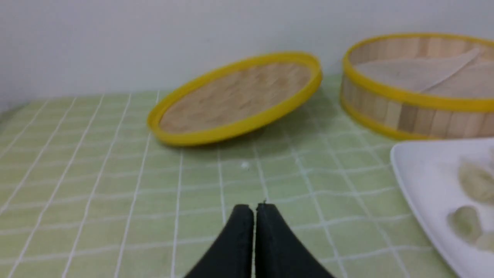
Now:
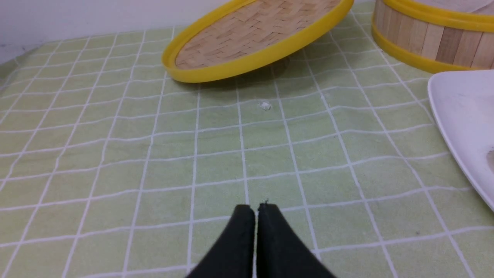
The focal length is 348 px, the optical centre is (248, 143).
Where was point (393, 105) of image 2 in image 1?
[361, 169]
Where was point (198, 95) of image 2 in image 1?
[181, 155]
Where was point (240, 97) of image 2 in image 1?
[221, 157]
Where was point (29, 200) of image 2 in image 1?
[8, 256]
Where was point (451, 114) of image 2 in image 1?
[412, 179]
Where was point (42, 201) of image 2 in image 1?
[21, 258]
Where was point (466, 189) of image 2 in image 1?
[429, 249]
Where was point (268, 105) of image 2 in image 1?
[247, 166]
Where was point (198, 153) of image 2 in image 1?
[180, 211]
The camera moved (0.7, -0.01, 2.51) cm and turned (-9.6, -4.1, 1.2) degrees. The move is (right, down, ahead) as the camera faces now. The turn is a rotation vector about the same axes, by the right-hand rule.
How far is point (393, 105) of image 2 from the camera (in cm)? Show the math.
Match in image 1: (361, 169)
Lens distortion: small
With the camera's turn undone = (361, 169) rotated by (9.6, 4.1, -1.2) degrees = (389, 108)
Disparity in x = 389 - 393 = -4 px, too small to triangulate
Depth ≈ 37.4 cm
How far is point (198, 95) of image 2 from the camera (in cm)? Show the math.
Match in image 1: (181, 155)
Lens distortion: small
With the camera's turn undone = (181, 155) rotated by (9.6, 4.1, -1.2) degrees = (206, 98)
Disparity in x = 206 - 198 = 8 px, too small to triangulate
Depth ≈ 42.5 cm
